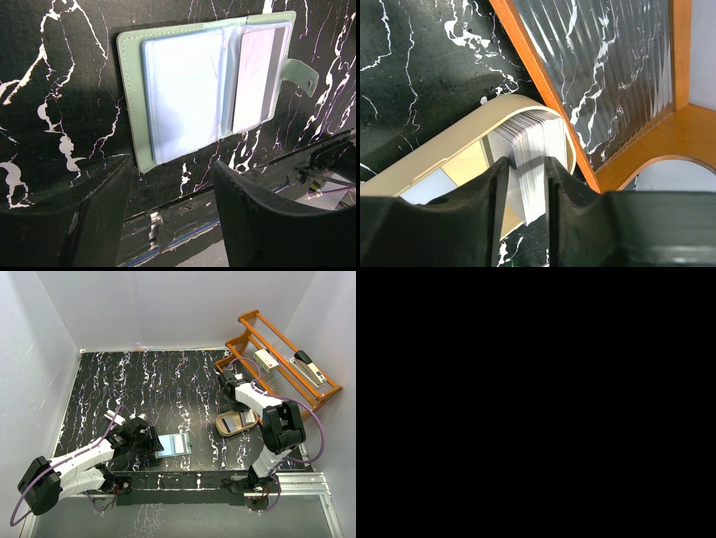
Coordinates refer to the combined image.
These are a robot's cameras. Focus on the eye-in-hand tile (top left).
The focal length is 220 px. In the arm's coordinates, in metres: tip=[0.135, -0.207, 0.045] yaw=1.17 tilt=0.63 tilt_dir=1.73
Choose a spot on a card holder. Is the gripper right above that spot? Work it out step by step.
Card holder: pixel (183, 94)
Going straight down, the gripper lands at: (155, 145)
Gap right in the image ≈ 0.025 m
Gap up in the image ≈ 0.036 m
Image right, in the arm's axes = (cos(yaw), sin(yaw)) = (cos(1.17), sin(1.17)) = (0.390, 0.921)
Image up, in the arm's axes = (-sin(yaw), cos(yaw)) = (-0.921, 0.390)
Move = gap right × image right + gap up × image up = 0.025 × (0.390, 0.921) + 0.036 × (-0.921, 0.390) = (-0.023, 0.037) m
Target = tip + move = (0.135, -0.207) + (-0.023, 0.037) = (0.112, -0.170) m
Distance to move = √((-0.023)² + 0.037²) = 0.044 m
Lined up (within 0.02 m)? 0.044 ≥ 0.02, so no
